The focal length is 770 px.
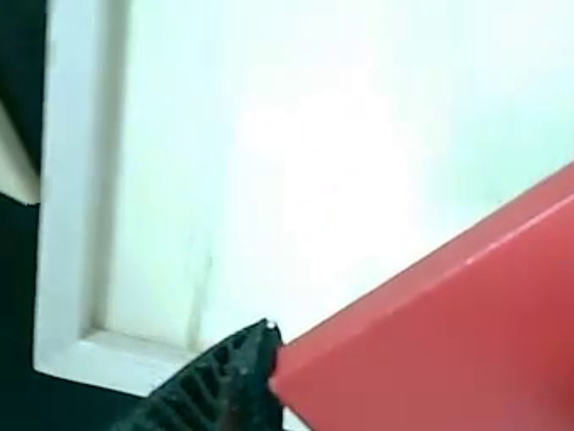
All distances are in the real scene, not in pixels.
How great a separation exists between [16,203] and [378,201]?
0.079 metres

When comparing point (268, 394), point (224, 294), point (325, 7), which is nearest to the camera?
point (268, 394)

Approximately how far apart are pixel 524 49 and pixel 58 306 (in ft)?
0.372

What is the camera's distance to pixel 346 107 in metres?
0.155

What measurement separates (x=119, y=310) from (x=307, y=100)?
0.065 meters

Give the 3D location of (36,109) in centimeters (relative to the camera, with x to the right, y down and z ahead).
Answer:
(-5.2, -2.2, 16.8)

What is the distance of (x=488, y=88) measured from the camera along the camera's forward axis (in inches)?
5.84

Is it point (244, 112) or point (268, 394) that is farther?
point (244, 112)

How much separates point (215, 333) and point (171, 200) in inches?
1.28

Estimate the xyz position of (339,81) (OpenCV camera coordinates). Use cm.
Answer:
(1.0, -2.7, 15.3)

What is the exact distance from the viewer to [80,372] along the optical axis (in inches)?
7.10

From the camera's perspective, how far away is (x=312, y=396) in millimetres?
108

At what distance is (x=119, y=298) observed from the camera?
0.581ft

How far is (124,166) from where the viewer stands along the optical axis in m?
0.166

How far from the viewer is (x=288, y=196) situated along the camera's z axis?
163 mm

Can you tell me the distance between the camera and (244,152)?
0.162 meters

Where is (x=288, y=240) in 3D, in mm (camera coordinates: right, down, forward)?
(0, 5, 166)

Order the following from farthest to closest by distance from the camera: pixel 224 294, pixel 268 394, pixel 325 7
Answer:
pixel 224 294
pixel 325 7
pixel 268 394

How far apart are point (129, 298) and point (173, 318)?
0.42 inches

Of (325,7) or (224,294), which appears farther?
(224,294)

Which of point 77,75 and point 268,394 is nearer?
point 268,394

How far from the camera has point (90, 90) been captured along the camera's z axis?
0.159 meters
